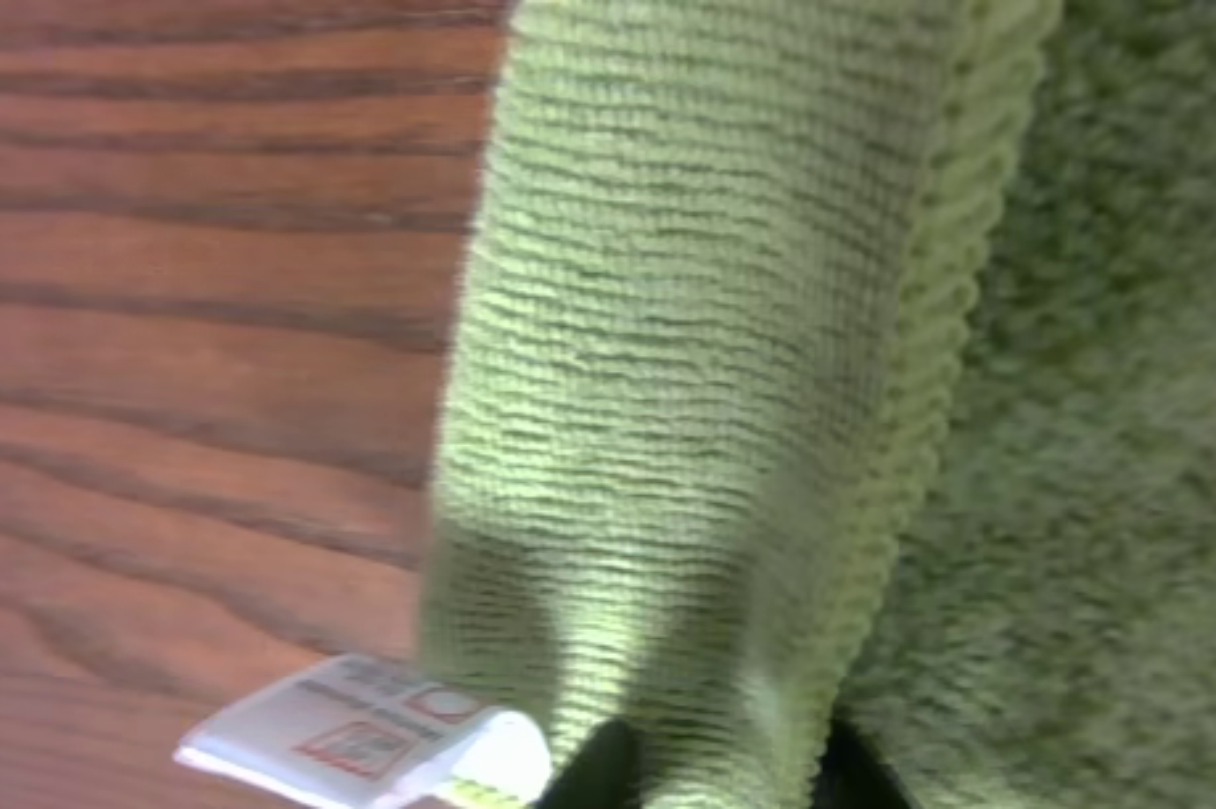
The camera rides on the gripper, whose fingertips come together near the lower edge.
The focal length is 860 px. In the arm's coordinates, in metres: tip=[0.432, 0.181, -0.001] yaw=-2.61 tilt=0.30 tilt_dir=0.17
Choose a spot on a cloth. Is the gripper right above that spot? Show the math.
Cloth: at (1196, 670)
Spot straight below the gripper: (722, 781)
Error right in the image ≈ 0.046 m
Error up in the image ≈ 0.019 m
Image right, in the arm's axes = (cos(yaw), sin(yaw)) = (cos(-2.61), sin(-2.61)) = (-0.862, -0.507)
Image up, in the arm's axes = (-sin(yaw), cos(yaw)) = (0.507, -0.862)
Move = error right * image right + error up * image up = 0.046 * (-0.862, -0.507) + 0.019 * (0.507, -0.862) = (-0.030, -0.040) m
New position = tip + move = (0.432, 0.181) + (-0.030, -0.040) = (0.402, 0.141) m
Length of the move = sqrt((-0.030)^2 + (-0.040)^2) = 0.050 m
Lined up (within 0.02 m)? 0.050 >= 0.02, so no
